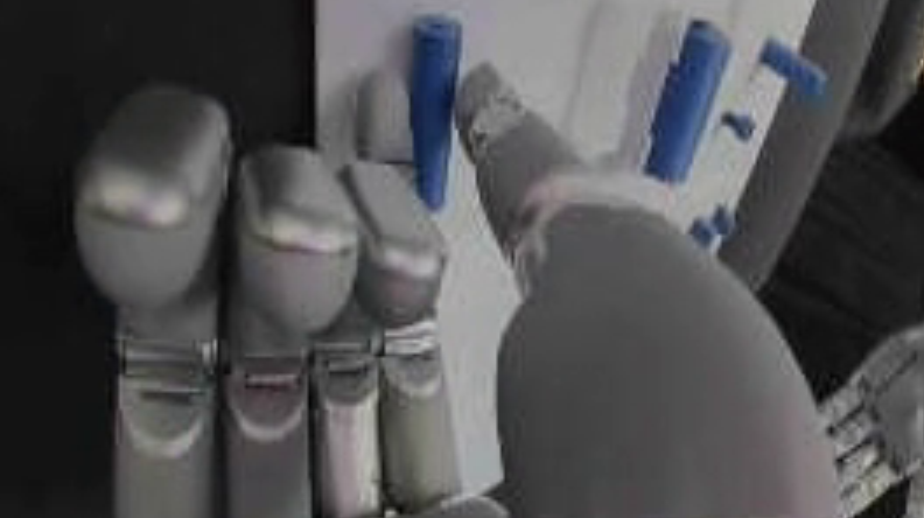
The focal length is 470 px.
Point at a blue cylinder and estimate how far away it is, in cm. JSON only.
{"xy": [694, 78], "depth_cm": 19.0}
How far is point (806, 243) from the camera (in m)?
1.343
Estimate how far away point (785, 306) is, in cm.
116.8
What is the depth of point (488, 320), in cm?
23.4
